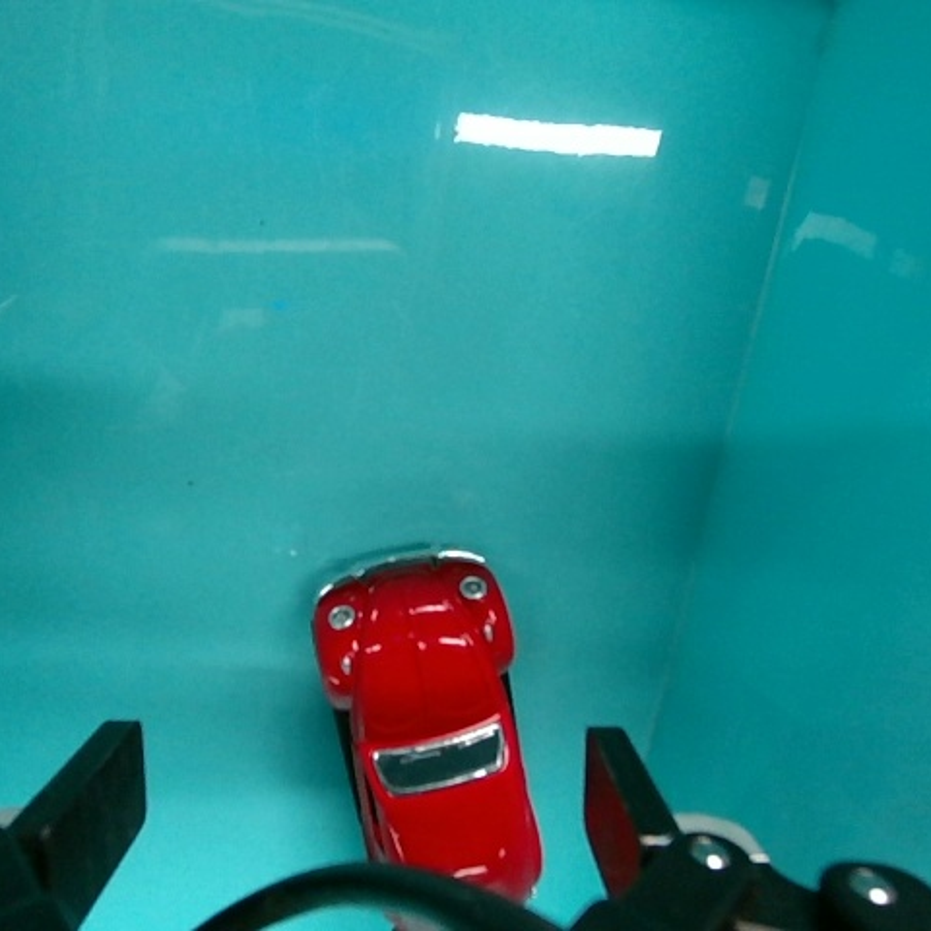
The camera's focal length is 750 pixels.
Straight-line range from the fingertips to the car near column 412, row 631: 4 cm.
